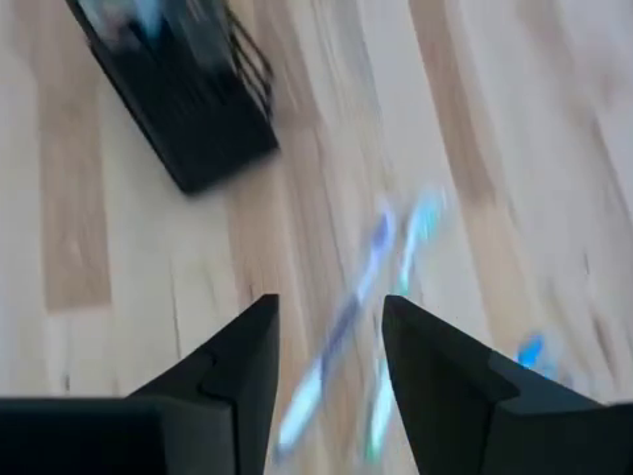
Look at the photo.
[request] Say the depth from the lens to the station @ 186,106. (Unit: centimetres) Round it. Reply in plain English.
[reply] Relative to the camera, the station @ 186,106 sits at a depth of 31 cm.
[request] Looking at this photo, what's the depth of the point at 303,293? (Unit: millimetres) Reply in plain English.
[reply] Seen from the camera, the point at 303,293 lies at a depth of 305 mm.
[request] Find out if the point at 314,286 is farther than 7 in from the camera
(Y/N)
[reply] Y
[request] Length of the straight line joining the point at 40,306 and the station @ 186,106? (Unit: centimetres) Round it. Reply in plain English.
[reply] Measured in 3D, the distance from the point at 40,306 to the station @ 186,106 is 18 cm.
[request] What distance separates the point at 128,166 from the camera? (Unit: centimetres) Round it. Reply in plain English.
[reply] The point at 128,166 has a depth from the camera of 31 cm.
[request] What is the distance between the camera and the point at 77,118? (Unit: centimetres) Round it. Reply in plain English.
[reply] From the lens, the point at 77,118 is about 32 cm away.
